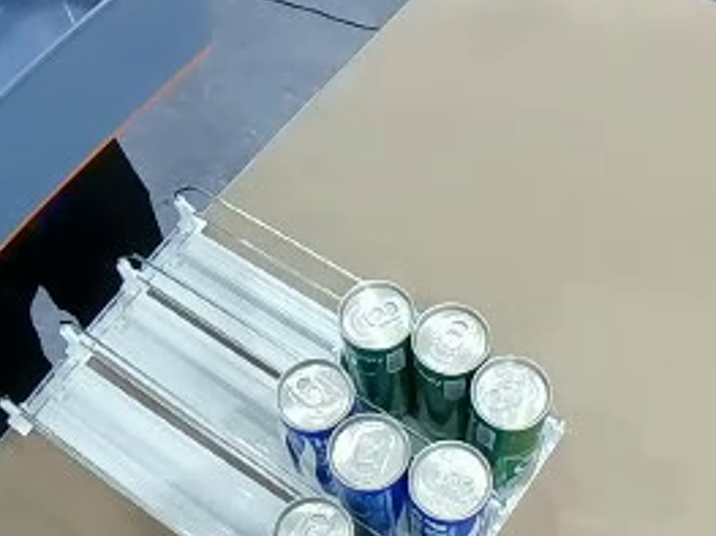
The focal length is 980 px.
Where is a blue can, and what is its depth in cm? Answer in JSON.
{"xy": [450, 477], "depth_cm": 59.3}
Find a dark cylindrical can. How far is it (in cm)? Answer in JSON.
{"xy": [377, 314], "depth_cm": 64.3}
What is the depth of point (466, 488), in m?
0.59
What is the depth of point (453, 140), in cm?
87.5
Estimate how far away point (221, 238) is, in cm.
84.1
